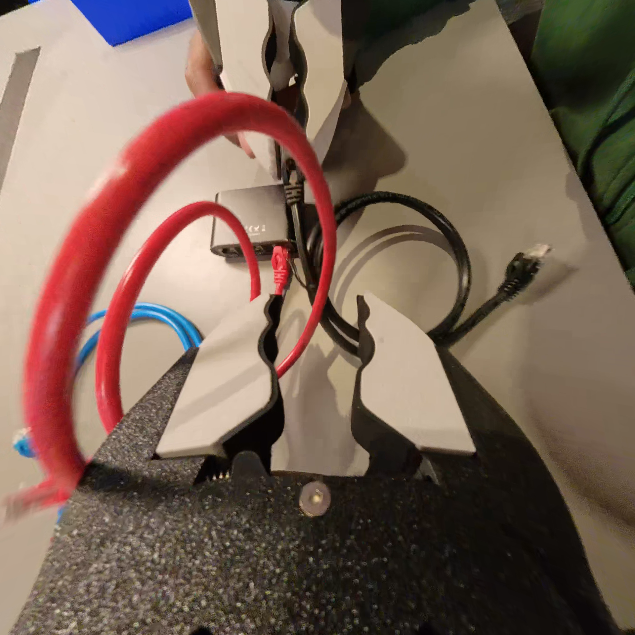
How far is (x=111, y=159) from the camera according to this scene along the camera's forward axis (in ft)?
0.978

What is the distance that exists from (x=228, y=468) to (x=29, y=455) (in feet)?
0.833

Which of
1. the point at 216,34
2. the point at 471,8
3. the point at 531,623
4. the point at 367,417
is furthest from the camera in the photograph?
the point at 471,8

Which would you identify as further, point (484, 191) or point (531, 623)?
point (484, 191)

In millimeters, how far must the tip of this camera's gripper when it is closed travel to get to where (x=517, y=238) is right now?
158

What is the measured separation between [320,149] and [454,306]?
12.8 cm

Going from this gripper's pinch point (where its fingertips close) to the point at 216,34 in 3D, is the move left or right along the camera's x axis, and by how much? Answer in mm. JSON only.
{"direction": "left", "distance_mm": 51}

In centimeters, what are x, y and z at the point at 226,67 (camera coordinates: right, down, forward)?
(-4.7, -13.0, 13.8)

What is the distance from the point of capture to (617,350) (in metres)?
0.162

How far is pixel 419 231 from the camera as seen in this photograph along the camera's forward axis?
0.206m

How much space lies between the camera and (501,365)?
172 millimetres

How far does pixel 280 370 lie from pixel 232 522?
13.0cm

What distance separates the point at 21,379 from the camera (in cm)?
24.0

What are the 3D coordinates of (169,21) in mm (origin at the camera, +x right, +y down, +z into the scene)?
(-190, -379, 342)

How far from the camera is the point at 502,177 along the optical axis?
0.671 ft

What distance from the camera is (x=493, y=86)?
0.227 meters

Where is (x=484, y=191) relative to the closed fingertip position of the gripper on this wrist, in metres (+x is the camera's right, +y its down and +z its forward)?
(0.128, -0.087, 0.061)

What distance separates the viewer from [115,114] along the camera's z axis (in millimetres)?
319

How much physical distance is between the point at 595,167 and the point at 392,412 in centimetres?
23.7

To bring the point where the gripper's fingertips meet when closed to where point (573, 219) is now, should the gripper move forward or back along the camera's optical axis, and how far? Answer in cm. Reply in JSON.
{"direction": "forward", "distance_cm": 4.3}

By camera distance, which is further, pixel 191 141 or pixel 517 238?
pixel 517 238

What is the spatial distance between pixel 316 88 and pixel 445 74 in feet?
0.574

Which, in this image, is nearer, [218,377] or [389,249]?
[218,377]

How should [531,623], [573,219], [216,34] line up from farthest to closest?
[573,219] > [216,34] > [531,623]

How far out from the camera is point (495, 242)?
192 mm

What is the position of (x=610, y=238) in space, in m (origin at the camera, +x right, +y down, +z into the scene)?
(0.202, -0.054, 0.183)

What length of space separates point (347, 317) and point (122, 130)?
1.136 ft
